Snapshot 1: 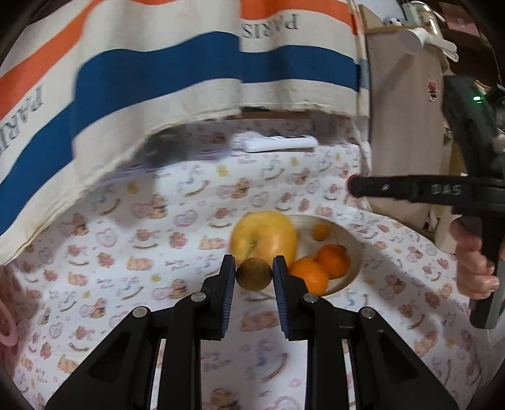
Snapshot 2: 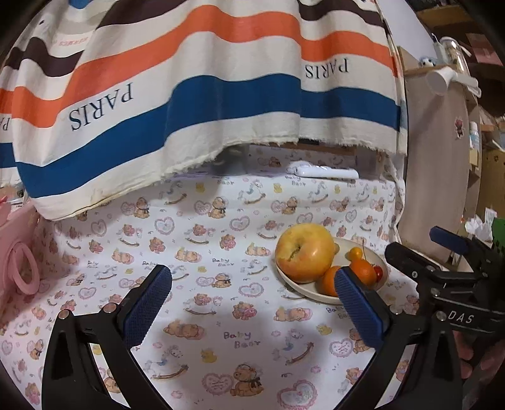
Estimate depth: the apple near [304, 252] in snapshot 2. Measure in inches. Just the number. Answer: 9
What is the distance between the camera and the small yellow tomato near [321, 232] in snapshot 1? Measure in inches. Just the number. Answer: 12
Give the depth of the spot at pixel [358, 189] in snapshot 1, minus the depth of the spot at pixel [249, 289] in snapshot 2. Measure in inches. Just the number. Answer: -4
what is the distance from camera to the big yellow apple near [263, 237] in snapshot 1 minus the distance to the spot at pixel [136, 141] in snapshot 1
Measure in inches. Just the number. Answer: 2
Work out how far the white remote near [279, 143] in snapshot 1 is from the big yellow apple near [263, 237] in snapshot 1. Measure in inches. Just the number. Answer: 7
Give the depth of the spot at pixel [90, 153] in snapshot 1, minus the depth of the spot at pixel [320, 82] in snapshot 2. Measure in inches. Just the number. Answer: -8
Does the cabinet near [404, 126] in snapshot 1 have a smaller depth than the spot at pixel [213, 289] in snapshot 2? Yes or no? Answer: No
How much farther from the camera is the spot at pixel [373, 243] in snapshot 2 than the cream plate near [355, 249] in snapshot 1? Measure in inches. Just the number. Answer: 7
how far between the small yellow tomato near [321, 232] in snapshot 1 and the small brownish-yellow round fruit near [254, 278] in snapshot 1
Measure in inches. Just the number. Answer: 9
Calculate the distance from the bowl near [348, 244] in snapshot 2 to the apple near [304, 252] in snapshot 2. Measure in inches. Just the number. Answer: 7
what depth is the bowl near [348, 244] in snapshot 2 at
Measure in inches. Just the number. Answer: 14
